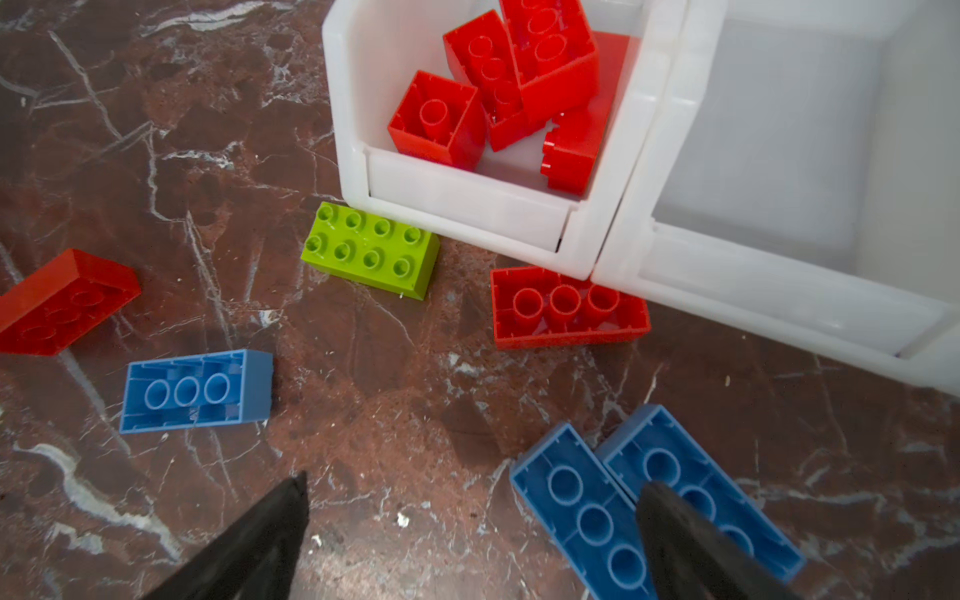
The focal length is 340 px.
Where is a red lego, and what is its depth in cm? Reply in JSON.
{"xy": [551, 309], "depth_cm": 14.9}
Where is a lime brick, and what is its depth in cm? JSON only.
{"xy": [358, 246], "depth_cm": 17.0}
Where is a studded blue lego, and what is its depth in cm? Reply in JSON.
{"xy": [205, 390], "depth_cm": 16.1}
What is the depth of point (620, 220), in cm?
12.7
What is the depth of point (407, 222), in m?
0.161
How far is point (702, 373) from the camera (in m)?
0.154
